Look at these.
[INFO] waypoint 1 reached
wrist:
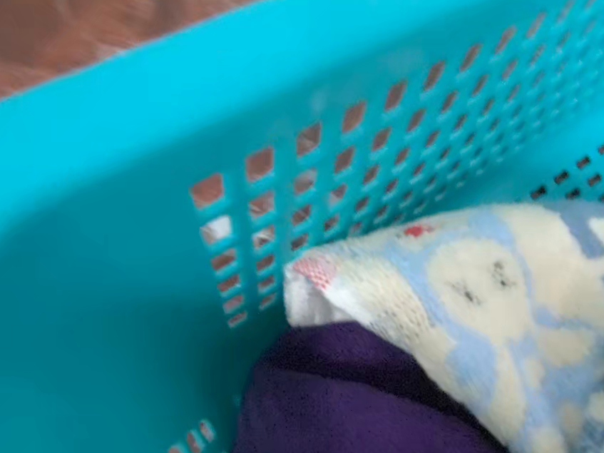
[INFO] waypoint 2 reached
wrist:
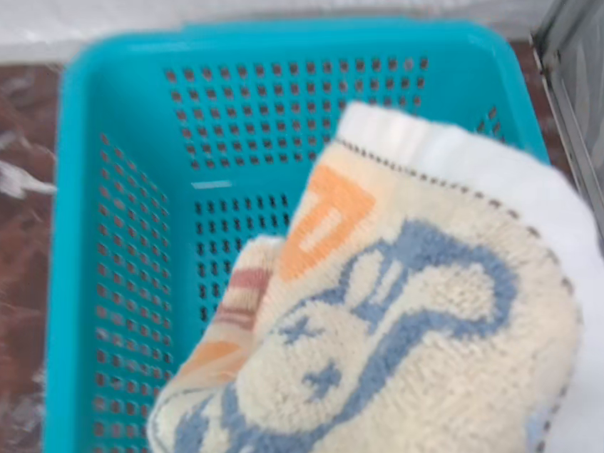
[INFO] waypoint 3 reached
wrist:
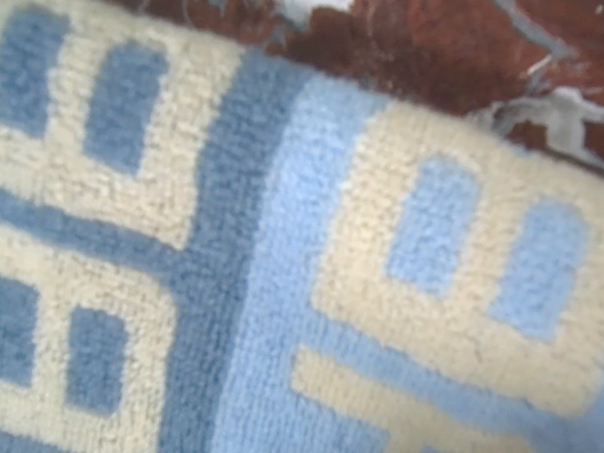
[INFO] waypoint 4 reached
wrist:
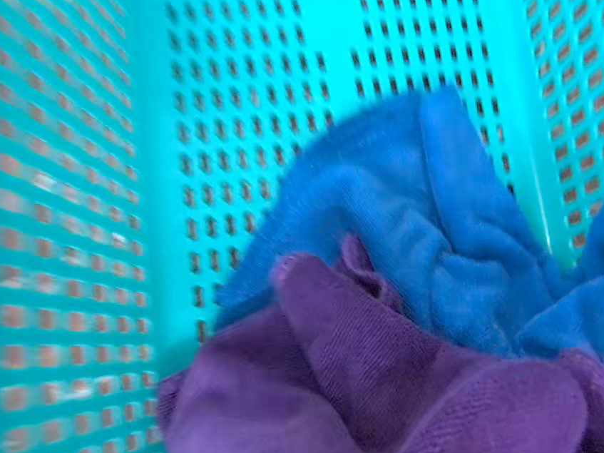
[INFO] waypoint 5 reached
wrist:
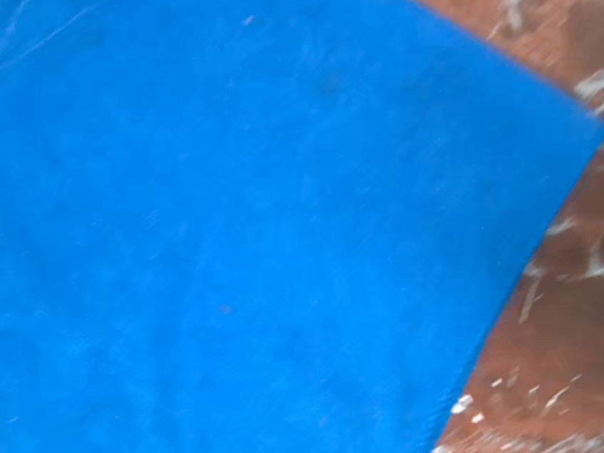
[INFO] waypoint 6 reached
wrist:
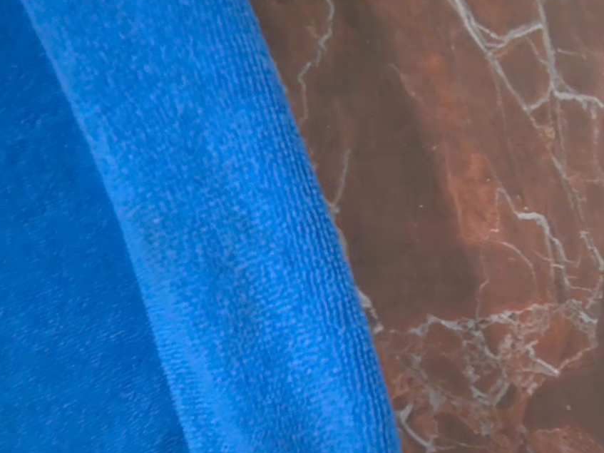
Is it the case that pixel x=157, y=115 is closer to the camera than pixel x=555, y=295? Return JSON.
{"estimate": true}
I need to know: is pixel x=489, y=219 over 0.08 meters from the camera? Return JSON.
{"estimate": true}
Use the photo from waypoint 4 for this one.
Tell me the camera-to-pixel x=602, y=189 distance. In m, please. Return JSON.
{"estimate_m": 0.207}
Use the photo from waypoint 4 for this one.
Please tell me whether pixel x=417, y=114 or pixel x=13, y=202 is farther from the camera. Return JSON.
{"estimate": "pixel x=417, y=114"}
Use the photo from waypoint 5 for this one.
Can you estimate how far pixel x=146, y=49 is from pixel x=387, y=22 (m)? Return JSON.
{"estimate_m": 0.116}
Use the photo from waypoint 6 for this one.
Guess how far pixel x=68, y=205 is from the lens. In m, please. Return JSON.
{"estimate_m": 0.148}
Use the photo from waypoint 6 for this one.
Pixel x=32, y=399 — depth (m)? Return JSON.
{"estimate_m": 0.138}
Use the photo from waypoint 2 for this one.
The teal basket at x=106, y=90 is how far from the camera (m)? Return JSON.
{"estimate_m": 0.300}
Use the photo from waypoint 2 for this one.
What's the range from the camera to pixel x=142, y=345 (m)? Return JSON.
{"estimate_m": 0.286}
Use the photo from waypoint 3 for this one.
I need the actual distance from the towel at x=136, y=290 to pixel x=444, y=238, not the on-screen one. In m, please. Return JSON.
{"estimate_m": 0.051}
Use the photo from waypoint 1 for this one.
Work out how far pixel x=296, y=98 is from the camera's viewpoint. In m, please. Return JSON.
{"estimate_m": 0.079}
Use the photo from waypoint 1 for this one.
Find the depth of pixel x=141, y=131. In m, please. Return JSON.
{"estimate_m": 0.070}
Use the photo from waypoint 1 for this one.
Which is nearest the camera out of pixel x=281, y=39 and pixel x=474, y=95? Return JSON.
{"estimate": "pixel x=281, y=39"}
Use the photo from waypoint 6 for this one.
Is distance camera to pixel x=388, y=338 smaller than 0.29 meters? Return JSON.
{"estimate": true}
